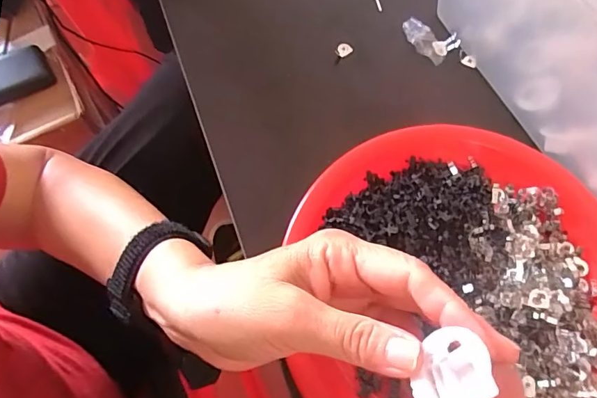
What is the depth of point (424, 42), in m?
0.39
